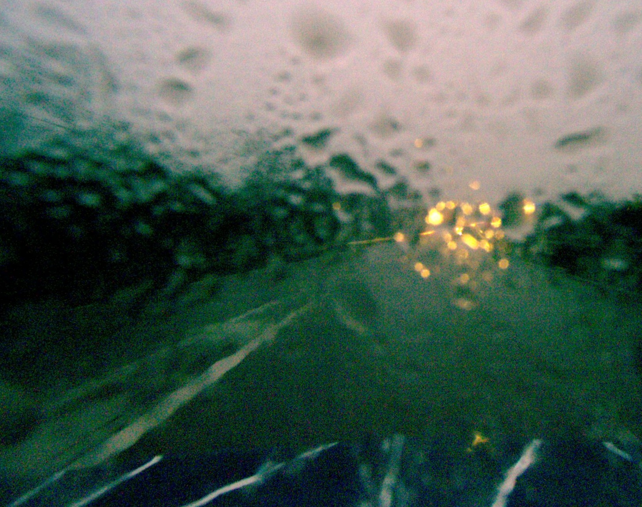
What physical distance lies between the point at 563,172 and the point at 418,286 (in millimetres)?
9003

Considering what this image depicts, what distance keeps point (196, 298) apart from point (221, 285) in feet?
10.8

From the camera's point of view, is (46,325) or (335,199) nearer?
(46,325)

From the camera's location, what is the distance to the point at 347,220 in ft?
172

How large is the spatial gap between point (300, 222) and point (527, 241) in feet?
71.5

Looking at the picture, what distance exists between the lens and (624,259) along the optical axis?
33.5ft

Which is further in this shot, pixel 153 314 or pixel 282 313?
pixel 153 314

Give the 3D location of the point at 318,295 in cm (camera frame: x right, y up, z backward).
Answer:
(3, -111, -1108)

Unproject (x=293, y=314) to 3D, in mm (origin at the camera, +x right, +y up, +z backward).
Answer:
(-483, -1256, -8839)

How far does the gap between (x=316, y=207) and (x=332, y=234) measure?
5.44 m

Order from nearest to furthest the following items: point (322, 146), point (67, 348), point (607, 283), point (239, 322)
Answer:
point (67, 348), point (239, 322), point (607, 283), point (322, 146)

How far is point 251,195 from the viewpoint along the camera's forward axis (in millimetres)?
49671

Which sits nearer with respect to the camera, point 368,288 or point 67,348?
point 67,348

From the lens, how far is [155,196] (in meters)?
21.3

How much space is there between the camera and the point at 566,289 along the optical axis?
10.1 m

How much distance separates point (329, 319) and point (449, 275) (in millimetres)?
7800

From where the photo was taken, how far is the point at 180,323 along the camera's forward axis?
8.64 meters

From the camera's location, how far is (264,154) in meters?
68.3

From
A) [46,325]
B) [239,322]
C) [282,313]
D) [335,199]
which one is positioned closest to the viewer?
[239,322]

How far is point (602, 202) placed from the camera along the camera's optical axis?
51235 mm

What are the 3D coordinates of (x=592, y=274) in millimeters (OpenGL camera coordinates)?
(8798, -720, -11764)

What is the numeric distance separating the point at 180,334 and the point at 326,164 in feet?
214

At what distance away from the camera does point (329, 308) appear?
30.3ft
